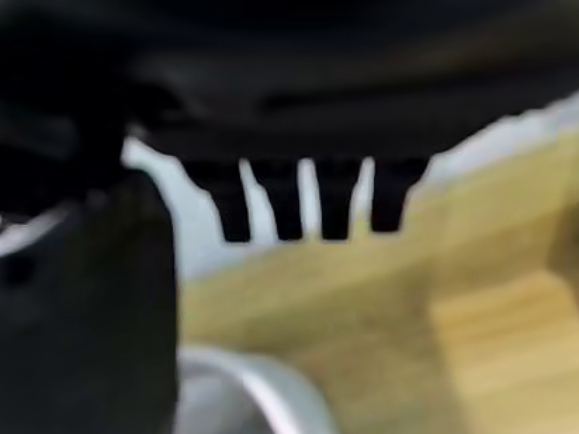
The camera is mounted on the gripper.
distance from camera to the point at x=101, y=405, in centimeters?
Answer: Approx. 7 centimeters
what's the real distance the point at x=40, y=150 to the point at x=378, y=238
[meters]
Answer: Approx. 0.24 meters
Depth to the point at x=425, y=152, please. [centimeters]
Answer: Approx. 8 centimeters
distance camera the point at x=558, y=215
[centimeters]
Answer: Approx. 25 centimeters
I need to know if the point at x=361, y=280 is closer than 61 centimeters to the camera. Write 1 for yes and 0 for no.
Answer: 1
